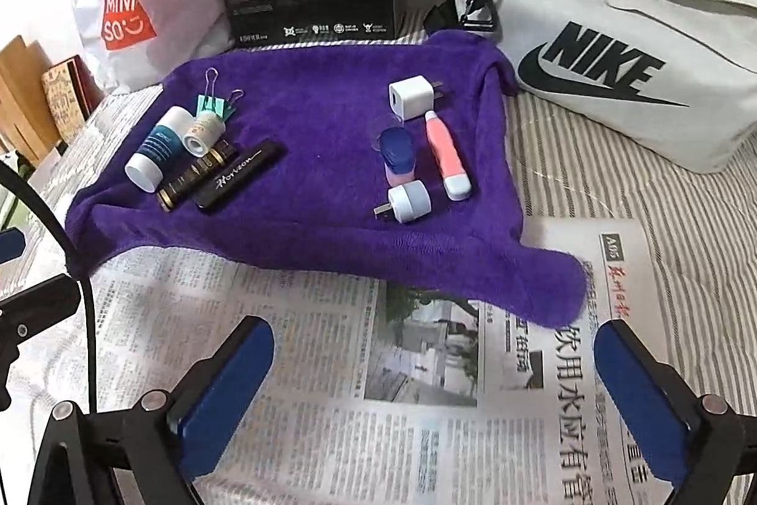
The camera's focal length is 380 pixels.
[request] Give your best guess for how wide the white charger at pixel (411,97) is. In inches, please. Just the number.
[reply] 1.6
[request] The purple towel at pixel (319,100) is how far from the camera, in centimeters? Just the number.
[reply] 32.7
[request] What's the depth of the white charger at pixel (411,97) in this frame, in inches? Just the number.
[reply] 11.4
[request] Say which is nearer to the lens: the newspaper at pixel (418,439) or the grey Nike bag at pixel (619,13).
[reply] newspaper
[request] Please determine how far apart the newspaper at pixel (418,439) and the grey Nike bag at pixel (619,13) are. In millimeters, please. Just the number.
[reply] 315
